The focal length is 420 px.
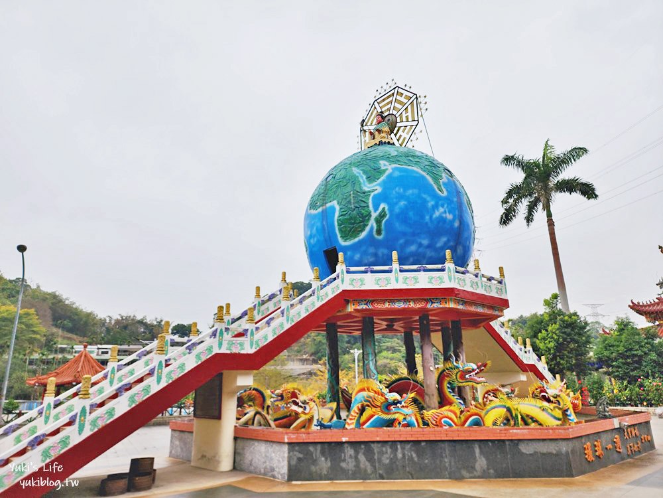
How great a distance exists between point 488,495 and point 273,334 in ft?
22.0

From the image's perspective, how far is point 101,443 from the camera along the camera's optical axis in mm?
8906

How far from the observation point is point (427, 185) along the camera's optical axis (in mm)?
14727

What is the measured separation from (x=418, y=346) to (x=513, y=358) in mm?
49933

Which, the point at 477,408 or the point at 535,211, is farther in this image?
the point at 535,211

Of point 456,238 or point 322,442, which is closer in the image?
point 322,442

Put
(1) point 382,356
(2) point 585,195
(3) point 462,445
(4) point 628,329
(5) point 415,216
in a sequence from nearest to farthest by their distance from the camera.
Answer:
(3) point 462,445 < (5) point 415,216 < (2) point 585,195 < (4) point 628,329 < (1) point 382,356

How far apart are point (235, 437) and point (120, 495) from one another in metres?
3.40

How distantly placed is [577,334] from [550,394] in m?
16.9

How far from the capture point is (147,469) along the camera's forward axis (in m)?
10.6

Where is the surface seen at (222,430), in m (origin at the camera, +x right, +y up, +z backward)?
(-3.16, -5.26, -12.26)

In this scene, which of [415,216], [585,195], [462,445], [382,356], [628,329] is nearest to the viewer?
[462,445]

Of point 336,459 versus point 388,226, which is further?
point 388,226

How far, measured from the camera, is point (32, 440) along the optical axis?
8086 millimetres

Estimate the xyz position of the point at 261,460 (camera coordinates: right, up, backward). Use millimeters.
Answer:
(-1878, -5668, -11344)

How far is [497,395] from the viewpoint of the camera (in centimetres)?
1434

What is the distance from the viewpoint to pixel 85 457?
28.3 feet

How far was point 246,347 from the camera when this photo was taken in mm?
11914

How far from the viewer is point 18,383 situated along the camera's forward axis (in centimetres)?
4809

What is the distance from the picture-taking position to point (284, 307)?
12922 millimetres

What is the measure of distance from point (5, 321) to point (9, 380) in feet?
63.6

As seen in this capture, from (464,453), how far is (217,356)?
6778 millimetres

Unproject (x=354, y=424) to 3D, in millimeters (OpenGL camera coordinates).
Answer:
(633, -4853, -11695)
